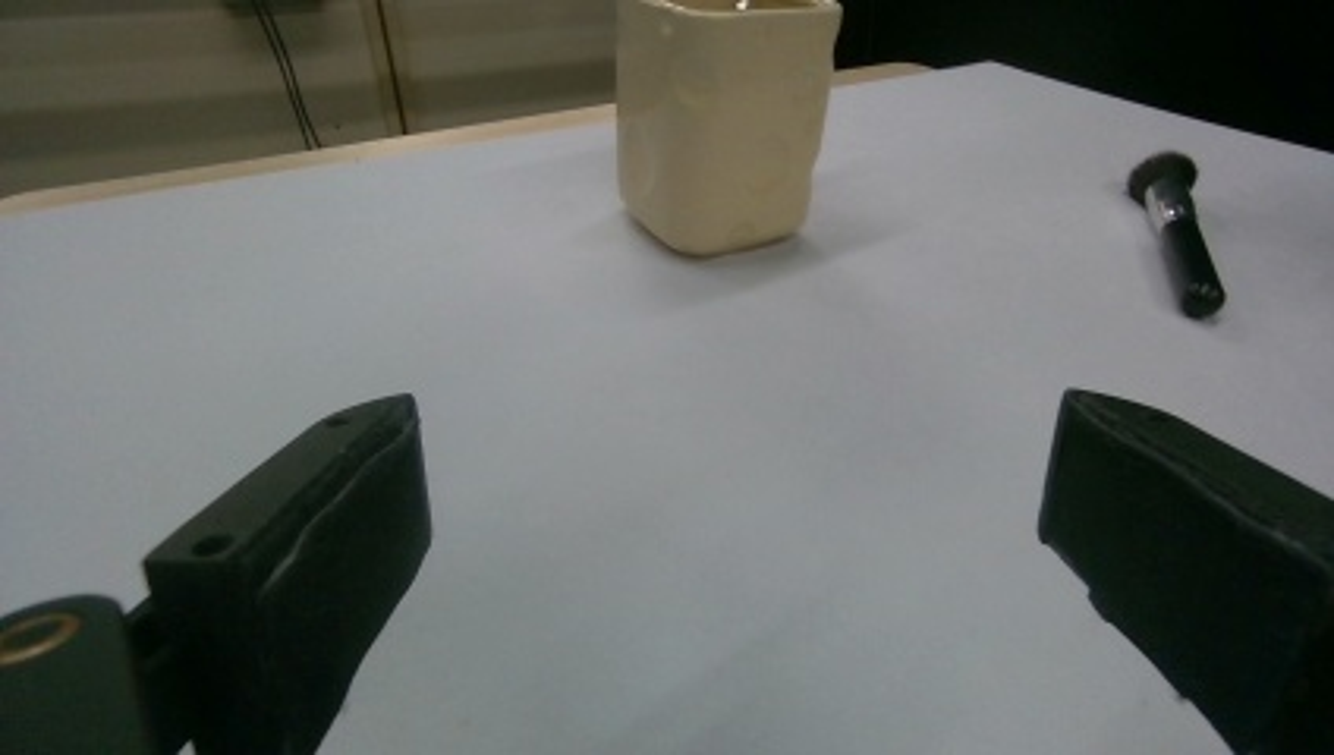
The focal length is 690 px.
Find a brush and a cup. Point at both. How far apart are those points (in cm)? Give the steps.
Brush: pixel (1178, 234), depth ≈ 34.3 cm
Cup: pixel (725, 121), depth ≈ 28.5 cm
Gap in the image plane ≈ 23.7 cm
Depth gap = 34.3 - 28.5 = 5.8 cm
Total distance = sqrt(gap in the image plane^2 + depth gap^2) = sqrt(23.7^2 + 5.8^2) = 24.4 cm
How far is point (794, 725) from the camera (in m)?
0.158
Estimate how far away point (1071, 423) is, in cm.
8.7
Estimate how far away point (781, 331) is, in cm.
28.6
